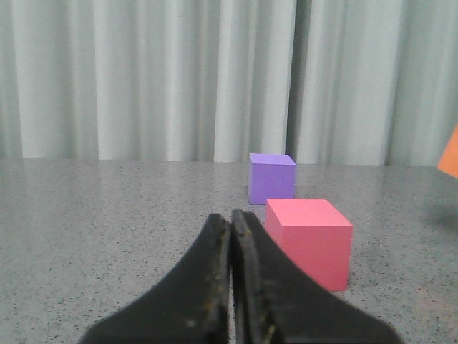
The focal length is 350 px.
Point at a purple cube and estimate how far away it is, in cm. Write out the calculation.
Position in the image: (273, 171)
Edge pixels: (249, 178), (295, 180)
Apparent size = √((295 - 249)² + (180 - 178)²) = 46 px
True size ≈ 6.4 cm
Depth = focal length × true size / apparent size = 350 × 6.4 / 46 = 48.7 cm
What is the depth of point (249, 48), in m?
0.695
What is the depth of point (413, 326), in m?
0.263
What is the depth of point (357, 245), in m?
0.387
